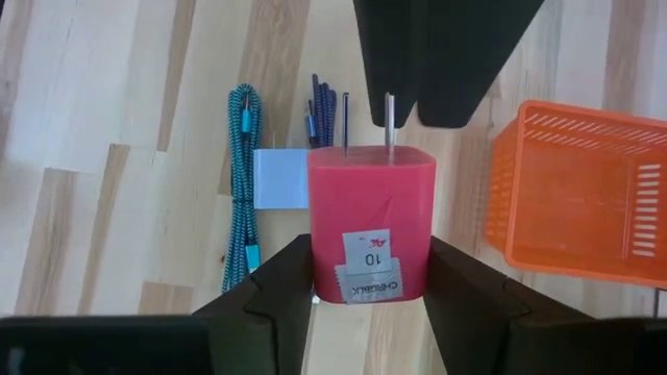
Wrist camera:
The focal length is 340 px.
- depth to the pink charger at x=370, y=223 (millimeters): 86
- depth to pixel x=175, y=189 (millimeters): 263
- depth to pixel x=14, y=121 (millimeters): 258
